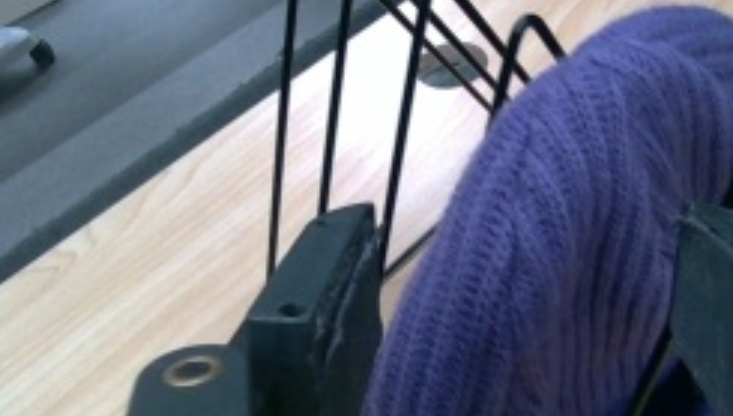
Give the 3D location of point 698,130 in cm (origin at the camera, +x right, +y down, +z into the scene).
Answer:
(8.0, -1.9, 14.6)

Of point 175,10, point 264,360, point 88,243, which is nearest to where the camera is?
point 264,360

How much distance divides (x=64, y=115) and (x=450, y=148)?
4.471 ft

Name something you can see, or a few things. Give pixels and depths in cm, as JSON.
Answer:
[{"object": "purple knit hat", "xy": [605, 261], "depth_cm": 13.9}]

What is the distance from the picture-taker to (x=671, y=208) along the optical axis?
0.146m

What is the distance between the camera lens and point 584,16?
0.436 metres

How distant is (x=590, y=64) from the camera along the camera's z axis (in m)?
0.137

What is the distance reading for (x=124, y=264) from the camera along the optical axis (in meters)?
0.388

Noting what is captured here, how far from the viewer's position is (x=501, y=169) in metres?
0.130

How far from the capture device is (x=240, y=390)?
0.066 m

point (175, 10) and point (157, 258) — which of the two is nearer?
point (157, 258)

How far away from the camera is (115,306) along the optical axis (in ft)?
1.208

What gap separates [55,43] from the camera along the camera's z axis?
5.756 ft

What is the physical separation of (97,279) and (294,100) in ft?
0.538

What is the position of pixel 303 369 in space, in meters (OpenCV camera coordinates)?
(-0.007, 0.018, 0.074)

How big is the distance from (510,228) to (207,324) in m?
0.250

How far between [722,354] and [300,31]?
1537 millimetres

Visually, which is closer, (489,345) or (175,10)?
(489,345)
